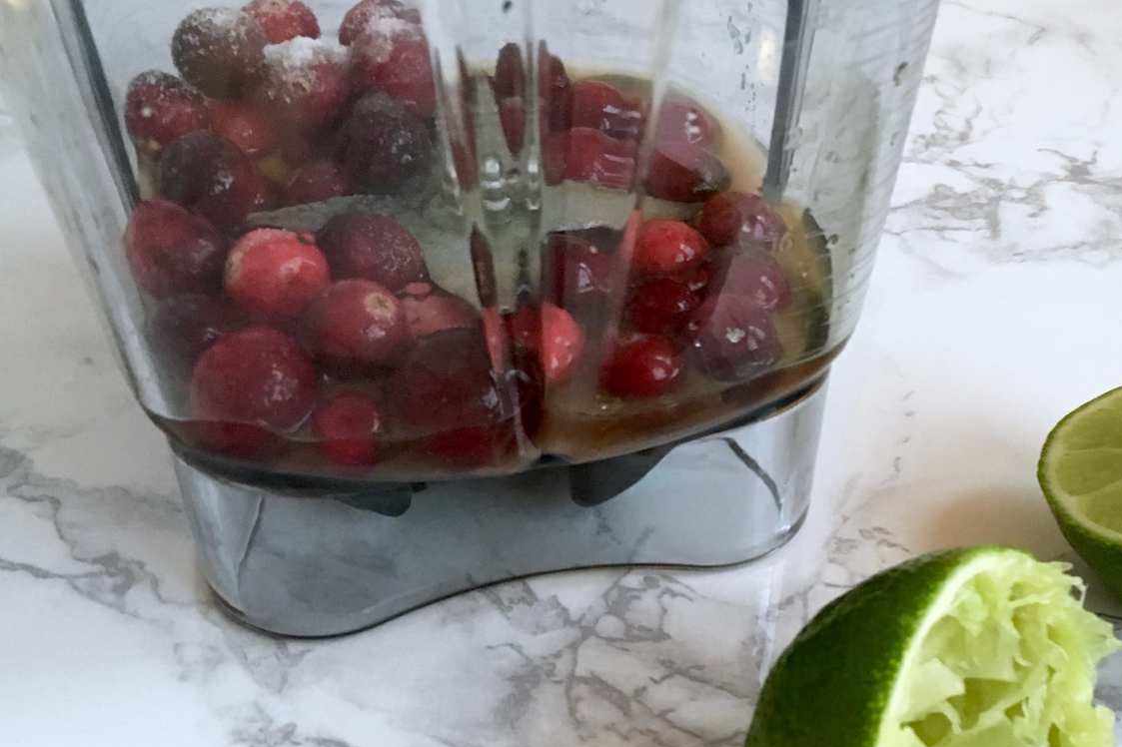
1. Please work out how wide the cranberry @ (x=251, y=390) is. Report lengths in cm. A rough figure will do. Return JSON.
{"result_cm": 2}
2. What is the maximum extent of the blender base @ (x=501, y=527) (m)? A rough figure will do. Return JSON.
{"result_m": 0.09}
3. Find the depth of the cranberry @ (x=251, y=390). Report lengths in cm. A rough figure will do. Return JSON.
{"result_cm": 28}
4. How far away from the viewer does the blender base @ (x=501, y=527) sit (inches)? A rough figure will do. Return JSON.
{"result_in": 13}
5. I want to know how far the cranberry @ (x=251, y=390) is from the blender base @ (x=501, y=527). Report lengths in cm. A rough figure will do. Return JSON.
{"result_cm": 5}
